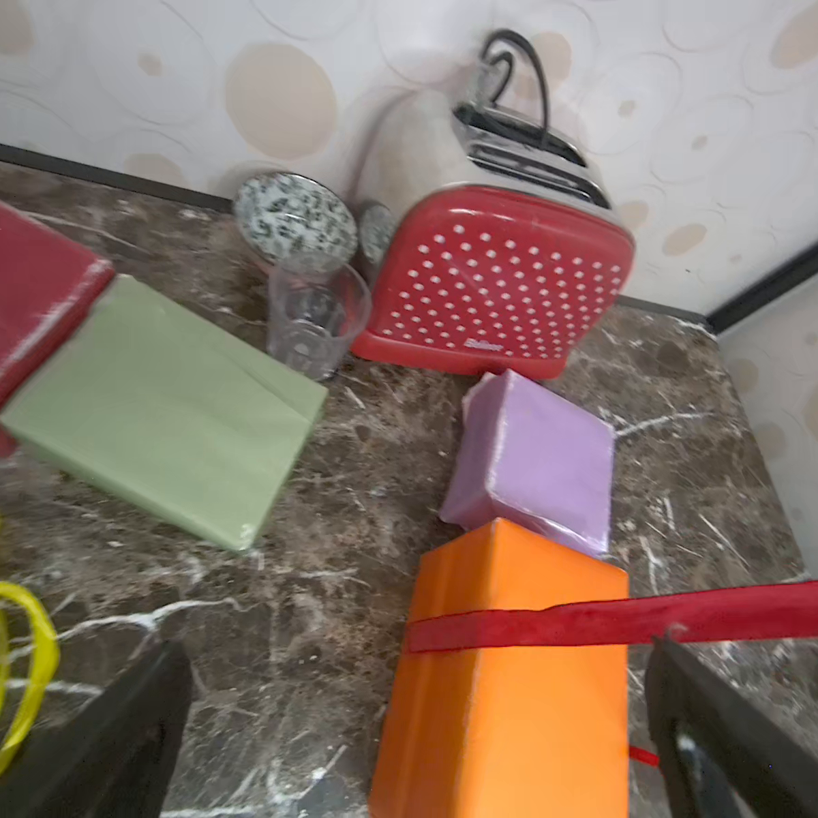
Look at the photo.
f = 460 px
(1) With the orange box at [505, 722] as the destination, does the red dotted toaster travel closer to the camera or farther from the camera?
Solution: Closer
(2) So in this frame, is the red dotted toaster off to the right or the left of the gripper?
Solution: Right
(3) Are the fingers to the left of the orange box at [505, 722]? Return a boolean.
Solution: True
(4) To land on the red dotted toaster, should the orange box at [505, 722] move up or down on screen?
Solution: Up
